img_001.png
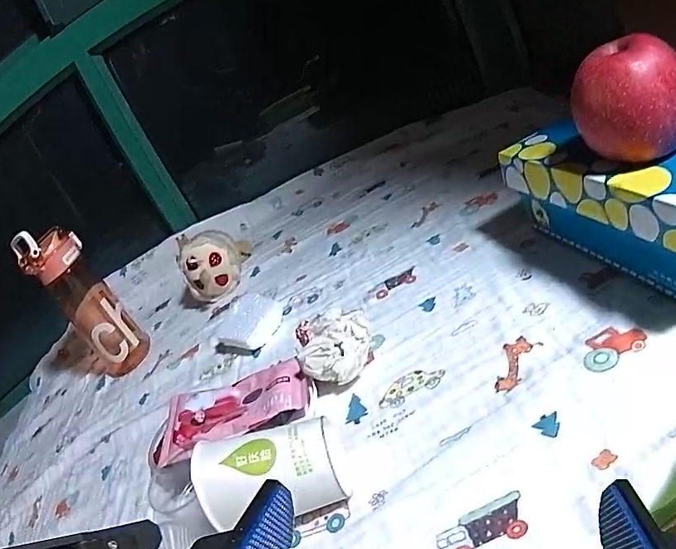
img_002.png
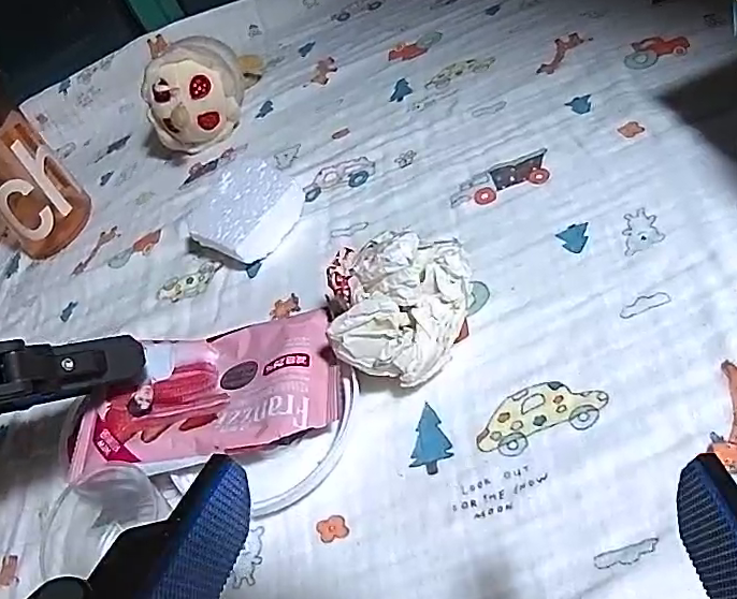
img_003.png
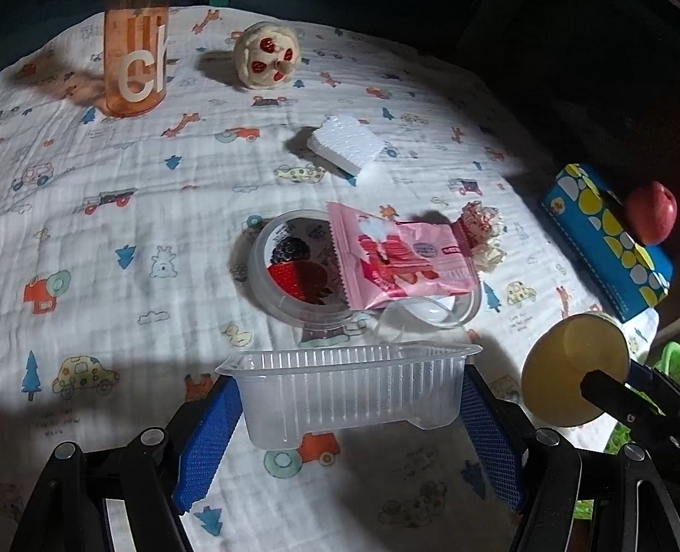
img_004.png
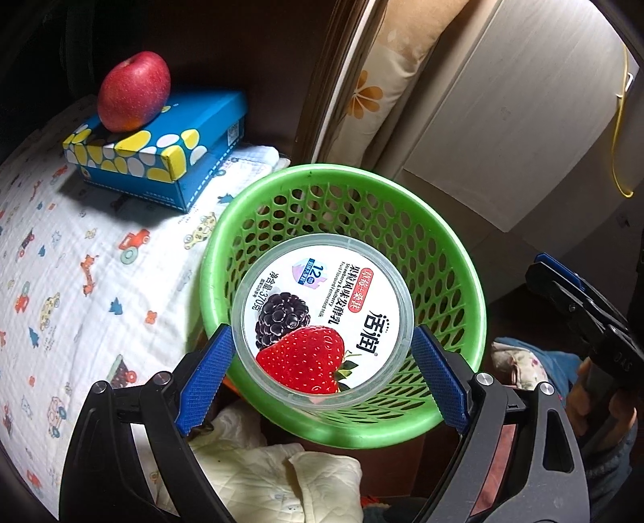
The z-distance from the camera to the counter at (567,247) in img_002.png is 29 centimeters.
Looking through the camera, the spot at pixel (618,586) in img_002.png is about 18 centimeters away.
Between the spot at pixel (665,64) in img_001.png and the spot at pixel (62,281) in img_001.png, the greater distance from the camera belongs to the spot at pixel (62,281) in img_001.png.
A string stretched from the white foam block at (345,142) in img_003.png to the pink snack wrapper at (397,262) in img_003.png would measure 14 centimeters.
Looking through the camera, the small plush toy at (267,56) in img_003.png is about 31 centimeters away.
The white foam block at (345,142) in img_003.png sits 30 centimeters from the camera.
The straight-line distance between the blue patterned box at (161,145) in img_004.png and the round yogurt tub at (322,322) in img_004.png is 20 centimeters.
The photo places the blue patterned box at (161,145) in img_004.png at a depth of 17 centimeters.
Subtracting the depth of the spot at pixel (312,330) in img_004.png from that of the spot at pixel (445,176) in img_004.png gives 40 centimeters.
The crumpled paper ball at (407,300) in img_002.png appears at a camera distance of 26 centimeters.
